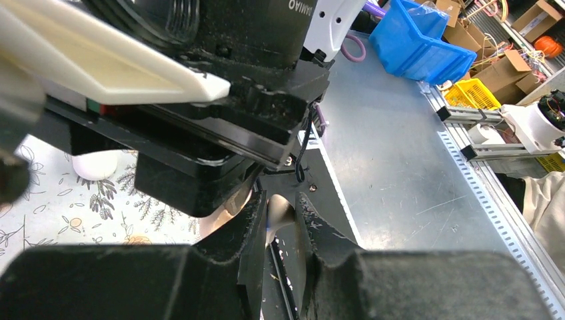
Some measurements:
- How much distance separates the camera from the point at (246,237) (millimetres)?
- Around 87 millimetres.
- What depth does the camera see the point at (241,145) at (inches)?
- Somewhere near 2.6 inches.
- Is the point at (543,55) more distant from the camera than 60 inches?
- yes
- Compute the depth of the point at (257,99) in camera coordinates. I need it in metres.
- The point at (257,99) sits about 0.065 metres away.
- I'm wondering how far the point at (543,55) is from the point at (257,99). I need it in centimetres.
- Approximately 393.2 centimetres.
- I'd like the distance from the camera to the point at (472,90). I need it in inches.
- It's about 105.4 inches away.
